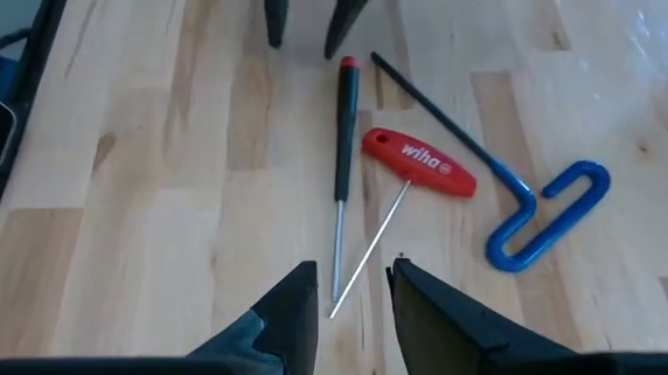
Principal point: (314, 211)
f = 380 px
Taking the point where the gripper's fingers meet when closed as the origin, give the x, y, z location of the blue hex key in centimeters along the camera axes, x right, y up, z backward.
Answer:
(16.3, 4.6, -13.8)
